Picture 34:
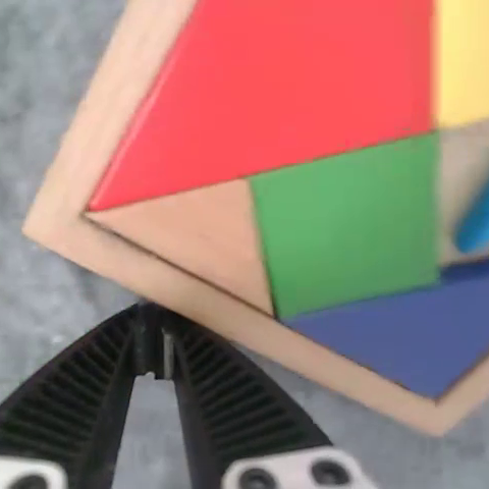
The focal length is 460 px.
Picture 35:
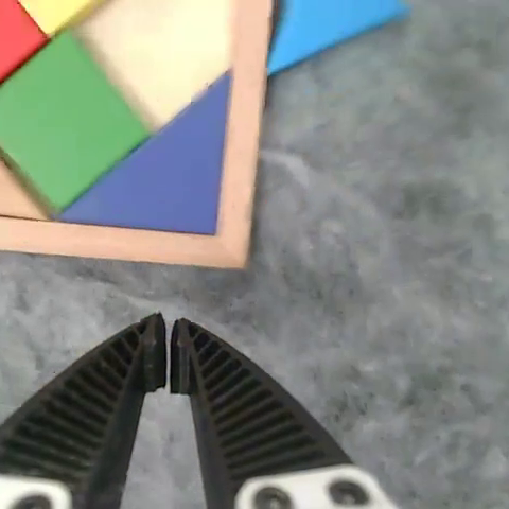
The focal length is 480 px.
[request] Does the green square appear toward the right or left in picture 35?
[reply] Left
